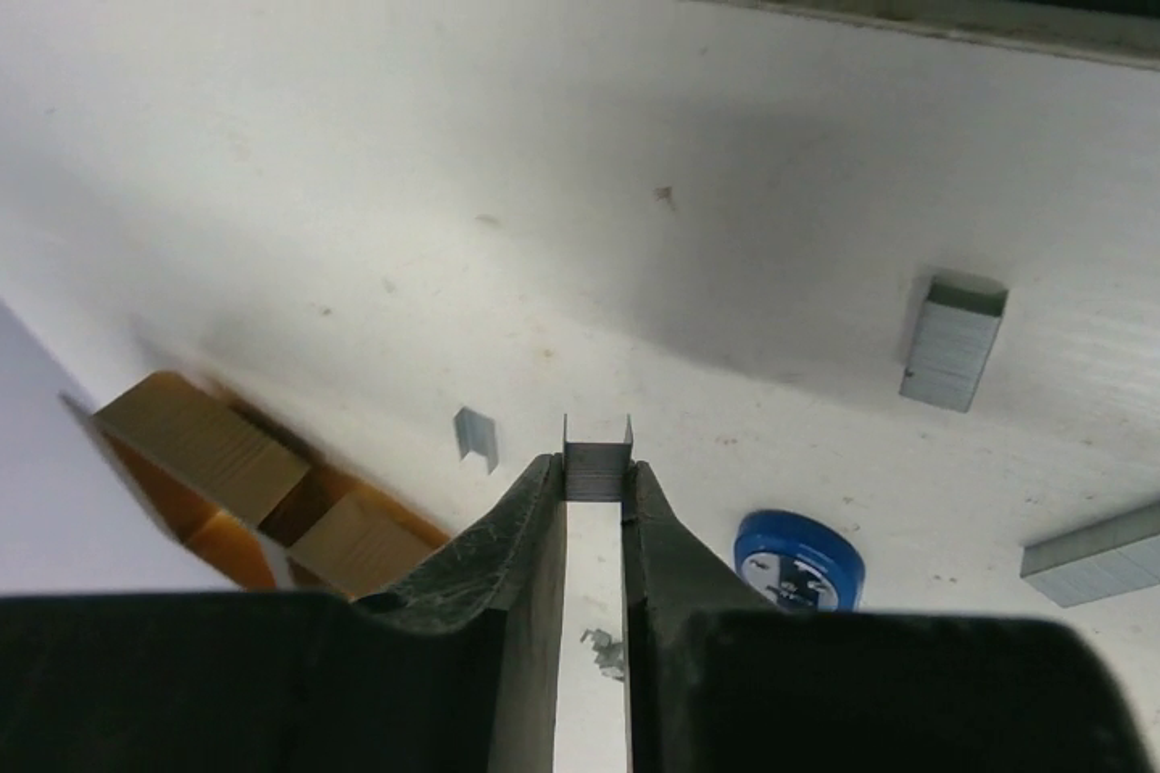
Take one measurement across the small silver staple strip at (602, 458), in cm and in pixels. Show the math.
Physical size ≈ 1.3 cm
Edges: (564, 458), (630, 458)
Size in the image = 630 - 564 = 66 px
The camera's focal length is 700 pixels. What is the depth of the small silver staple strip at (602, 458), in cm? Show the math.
Depth = focal length × physical size / size in the image = 700 × 1.3 / 66 = 13.8 cm
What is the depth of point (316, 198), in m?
0.196
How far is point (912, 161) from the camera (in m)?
0.111
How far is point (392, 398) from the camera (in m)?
0.262
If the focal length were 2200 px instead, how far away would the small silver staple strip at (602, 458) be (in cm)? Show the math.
Depth = focal length × physical size / size in the image = 2200 × 1.3 / 66 = 43.3 cm
